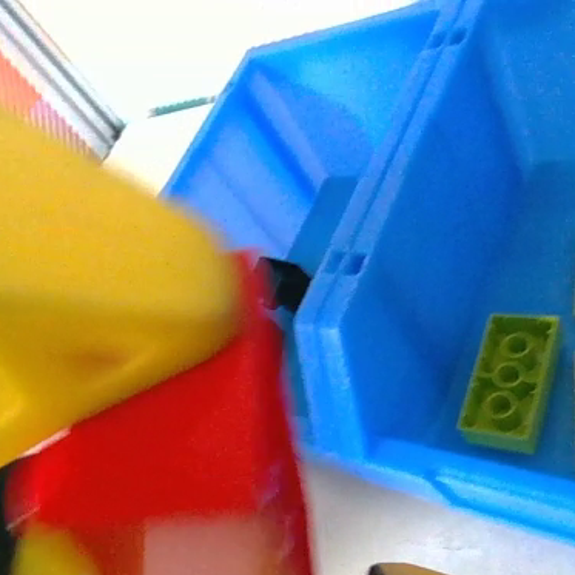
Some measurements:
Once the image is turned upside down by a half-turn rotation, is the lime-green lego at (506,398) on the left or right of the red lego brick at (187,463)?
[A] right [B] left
B
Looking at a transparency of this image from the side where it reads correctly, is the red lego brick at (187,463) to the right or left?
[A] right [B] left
B
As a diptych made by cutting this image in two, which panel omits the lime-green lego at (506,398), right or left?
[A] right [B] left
B
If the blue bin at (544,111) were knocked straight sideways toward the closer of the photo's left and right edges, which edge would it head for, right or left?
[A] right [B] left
A
